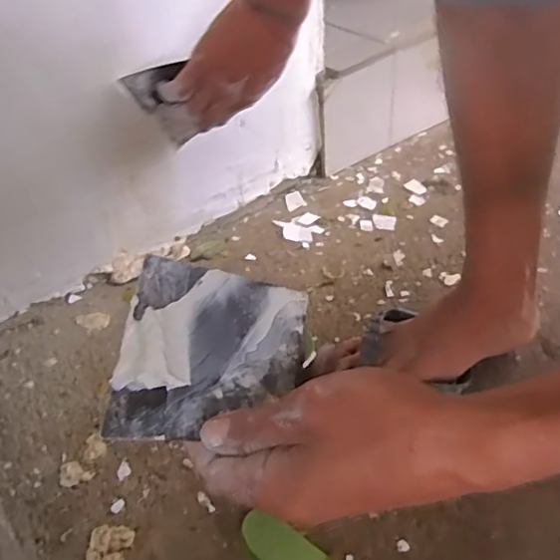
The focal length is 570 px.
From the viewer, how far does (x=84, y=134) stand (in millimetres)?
541

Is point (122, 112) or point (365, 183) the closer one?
point (122, 112)

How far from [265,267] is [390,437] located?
0.430 meters

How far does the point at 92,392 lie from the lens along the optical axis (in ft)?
1.699

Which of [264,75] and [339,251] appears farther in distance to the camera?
[339,251]

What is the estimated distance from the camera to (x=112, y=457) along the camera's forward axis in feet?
1.527

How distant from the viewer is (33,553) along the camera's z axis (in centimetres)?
40.4

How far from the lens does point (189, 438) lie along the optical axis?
279mm

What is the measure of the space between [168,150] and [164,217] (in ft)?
0.256

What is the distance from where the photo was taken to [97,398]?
513 millimetres

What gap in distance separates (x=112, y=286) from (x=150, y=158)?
145 mm

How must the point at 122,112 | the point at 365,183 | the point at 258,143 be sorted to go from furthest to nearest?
the point at 365,183, the point at 258,143, the point at 122,112

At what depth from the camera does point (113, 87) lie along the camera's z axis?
53.1cm

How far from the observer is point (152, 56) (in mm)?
535

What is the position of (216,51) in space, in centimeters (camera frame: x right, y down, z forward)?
(-5.3, -19.0, 47.1)

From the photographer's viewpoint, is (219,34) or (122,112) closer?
(219,34)

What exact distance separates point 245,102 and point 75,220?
21.1 centimetres

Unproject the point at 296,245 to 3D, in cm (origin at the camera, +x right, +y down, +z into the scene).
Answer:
(1.9, -4.0, 66.3)

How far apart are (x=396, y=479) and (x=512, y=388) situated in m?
0.060

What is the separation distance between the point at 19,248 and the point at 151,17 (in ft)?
0.831

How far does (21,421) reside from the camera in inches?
19.40

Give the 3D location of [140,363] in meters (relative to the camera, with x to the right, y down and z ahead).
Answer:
(-0.072, 0.043, 0.292)

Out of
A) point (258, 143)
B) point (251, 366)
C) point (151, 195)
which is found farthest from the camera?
point (258, 143)
